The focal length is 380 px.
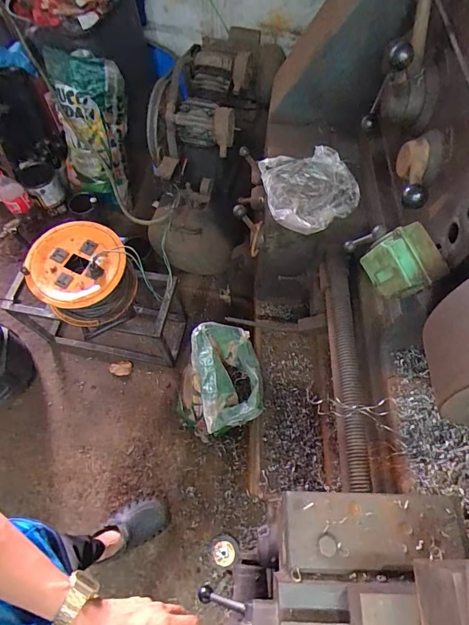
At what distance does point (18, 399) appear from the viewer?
140.4cm

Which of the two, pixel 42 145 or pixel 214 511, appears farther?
pixel 42 145

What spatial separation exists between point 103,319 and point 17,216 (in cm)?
85.5

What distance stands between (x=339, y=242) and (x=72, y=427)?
1137 millimetres

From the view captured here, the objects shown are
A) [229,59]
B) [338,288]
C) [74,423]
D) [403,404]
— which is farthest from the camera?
[74,423]

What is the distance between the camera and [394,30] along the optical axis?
2.654ft

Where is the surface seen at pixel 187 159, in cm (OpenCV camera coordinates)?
(-13.9, -45.5, 112.3)

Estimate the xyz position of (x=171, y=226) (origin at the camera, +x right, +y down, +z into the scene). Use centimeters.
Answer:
(-20.6, -28.0, 123.0)

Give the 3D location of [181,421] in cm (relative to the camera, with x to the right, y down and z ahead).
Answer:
(-19.1, 38.9, 135.4)

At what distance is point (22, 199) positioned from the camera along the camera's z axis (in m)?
1.53

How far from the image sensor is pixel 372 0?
776mm

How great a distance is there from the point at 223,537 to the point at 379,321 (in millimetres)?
903

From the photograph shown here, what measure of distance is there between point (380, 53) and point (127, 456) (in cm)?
137.2

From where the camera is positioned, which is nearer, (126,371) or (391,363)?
(391,363)

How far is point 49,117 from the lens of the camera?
149.7 cm

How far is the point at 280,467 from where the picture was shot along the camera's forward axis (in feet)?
3.18

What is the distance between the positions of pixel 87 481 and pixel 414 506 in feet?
3.71

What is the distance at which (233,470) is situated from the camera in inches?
51.49

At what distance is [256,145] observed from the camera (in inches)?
43.66

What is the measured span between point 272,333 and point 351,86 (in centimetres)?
65.4

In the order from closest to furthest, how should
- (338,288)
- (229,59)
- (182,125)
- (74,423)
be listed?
(338,288), (182,125), (229,59), (74,423)

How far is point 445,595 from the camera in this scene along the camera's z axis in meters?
0.36

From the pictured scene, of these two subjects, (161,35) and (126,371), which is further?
(161,35)
